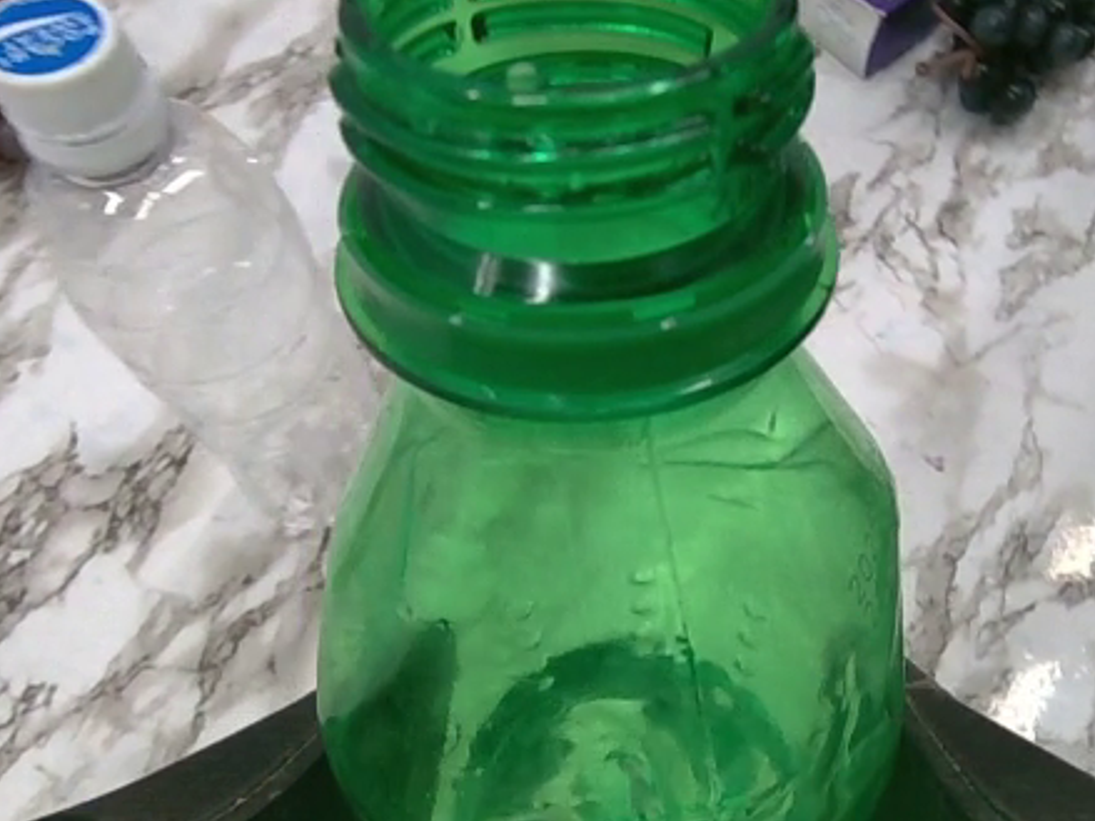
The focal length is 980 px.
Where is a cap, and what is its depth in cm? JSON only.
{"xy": [68, 81], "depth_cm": 19.9}
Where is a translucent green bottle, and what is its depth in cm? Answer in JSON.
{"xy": [612, 675], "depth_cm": 7.1}
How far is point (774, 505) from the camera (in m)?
0.07
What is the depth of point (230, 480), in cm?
39.2
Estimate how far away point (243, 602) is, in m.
0.37
